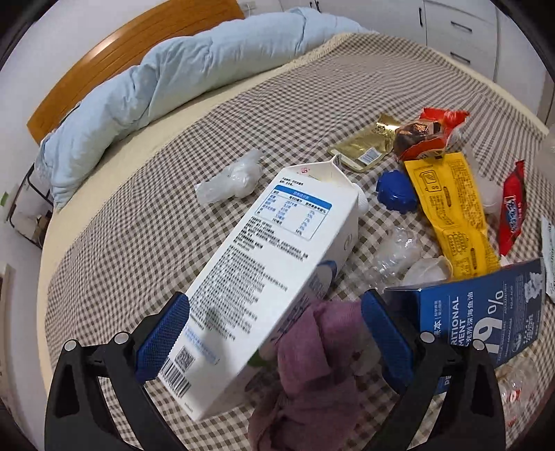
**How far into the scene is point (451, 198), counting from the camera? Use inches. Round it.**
About 6 in

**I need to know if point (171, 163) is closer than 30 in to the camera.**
Yep

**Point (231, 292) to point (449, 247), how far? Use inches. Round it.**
About 7 in

